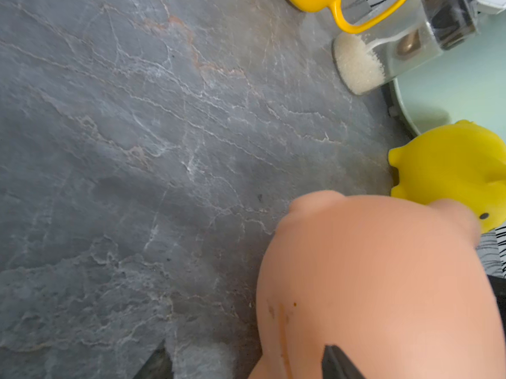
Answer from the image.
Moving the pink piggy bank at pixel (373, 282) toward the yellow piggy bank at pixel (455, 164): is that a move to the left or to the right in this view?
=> Right.
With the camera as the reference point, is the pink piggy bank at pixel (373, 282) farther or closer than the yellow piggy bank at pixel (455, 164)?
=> Closer.
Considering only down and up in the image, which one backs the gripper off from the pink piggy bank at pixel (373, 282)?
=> Down.
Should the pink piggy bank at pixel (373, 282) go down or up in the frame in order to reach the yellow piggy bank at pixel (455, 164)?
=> Up.
